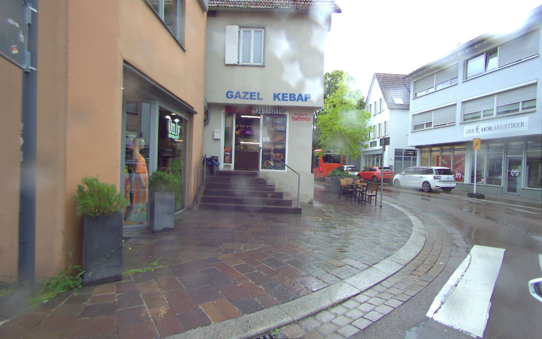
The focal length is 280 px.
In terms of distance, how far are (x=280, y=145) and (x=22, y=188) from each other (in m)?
8.05

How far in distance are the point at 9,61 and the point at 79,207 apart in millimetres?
1669

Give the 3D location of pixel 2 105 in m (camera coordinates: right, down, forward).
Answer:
(-3.07, -0.72, 3.16)

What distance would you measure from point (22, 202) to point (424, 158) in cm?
2670

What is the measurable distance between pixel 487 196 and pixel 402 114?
15231 millimetres

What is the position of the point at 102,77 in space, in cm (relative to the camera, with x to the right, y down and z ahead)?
(-238, -125, 388)

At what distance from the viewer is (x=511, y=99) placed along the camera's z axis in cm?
1564

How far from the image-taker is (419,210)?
10.2m

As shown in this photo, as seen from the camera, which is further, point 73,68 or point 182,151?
point 182,151

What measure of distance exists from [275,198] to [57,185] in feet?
19.0

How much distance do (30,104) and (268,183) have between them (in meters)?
6.40

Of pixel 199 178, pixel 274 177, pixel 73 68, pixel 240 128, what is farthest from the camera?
pixel 240 128

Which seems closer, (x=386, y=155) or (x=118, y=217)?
(x=118, y=217)

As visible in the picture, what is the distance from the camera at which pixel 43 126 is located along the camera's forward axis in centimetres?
317

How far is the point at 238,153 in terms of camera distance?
14.0 m

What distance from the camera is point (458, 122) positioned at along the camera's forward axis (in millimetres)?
18858

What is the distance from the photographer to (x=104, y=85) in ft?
12.9

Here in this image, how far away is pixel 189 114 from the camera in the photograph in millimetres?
8114

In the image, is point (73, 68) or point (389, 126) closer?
point (73, 68)

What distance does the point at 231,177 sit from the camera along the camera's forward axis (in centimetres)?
920

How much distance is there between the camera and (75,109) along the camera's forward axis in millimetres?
3373

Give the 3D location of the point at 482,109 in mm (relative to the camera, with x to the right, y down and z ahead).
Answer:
(13136, -3765, 17451)

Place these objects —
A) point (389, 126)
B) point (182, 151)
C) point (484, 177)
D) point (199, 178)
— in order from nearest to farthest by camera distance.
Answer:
point (182, 151), point (199, 178), point (484, 177), point (389, 126)
